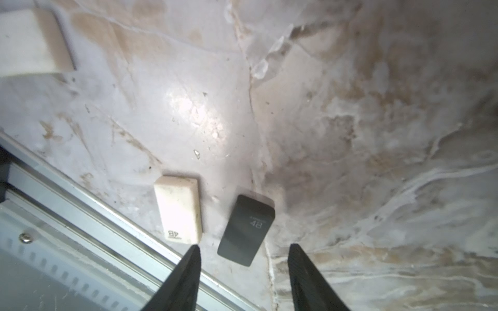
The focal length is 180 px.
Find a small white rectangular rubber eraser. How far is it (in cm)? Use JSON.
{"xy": [177, 192], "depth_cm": 10.4}
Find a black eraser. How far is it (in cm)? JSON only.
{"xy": [253, 215], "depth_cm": 10.5}
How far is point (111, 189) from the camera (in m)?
0.124
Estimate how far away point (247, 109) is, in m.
0.091
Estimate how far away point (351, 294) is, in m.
0.133
